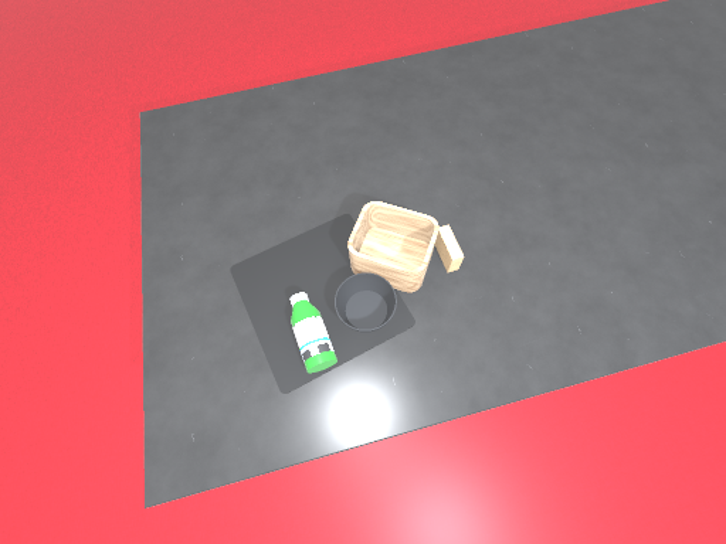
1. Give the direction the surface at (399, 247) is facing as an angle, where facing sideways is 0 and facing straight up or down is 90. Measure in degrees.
~90°
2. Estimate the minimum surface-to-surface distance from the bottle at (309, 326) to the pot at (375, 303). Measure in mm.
~29 mm
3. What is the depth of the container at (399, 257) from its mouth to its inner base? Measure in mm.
~77 mm
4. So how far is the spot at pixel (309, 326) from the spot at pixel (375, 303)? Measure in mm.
~128 mm
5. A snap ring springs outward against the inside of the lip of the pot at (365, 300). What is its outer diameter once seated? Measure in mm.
~99 mm
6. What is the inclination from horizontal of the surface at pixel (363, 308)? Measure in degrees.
~0°
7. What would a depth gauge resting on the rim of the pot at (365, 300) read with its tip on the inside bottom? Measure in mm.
~46 mm
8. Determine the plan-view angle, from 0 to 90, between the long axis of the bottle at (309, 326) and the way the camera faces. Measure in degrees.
~17°
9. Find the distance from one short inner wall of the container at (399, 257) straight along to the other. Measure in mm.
~123 mm
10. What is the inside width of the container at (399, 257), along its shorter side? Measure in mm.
~100 mm
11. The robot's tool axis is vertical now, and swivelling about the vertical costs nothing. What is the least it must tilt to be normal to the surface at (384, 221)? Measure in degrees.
~89°
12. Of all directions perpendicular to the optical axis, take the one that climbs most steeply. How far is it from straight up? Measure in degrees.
~65°
